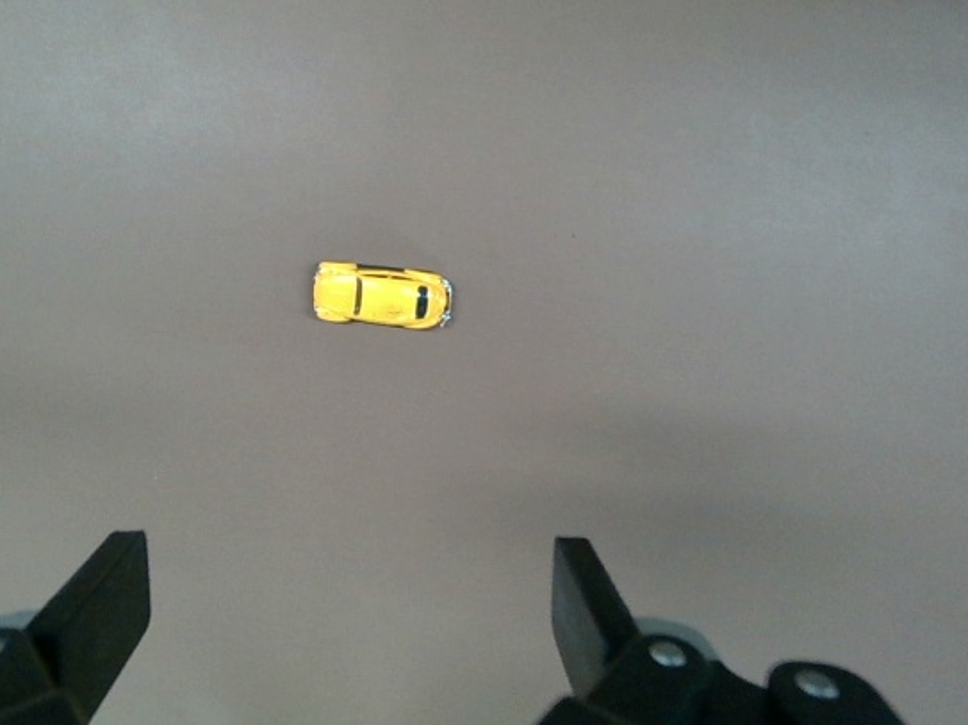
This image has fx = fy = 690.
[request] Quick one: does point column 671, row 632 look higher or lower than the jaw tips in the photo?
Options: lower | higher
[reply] lower
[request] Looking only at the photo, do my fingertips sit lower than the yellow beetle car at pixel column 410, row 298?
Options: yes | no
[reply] yes
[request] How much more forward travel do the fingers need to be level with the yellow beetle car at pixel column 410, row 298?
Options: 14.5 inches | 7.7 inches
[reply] 14.5 inches
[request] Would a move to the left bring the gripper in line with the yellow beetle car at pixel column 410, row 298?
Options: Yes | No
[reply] No
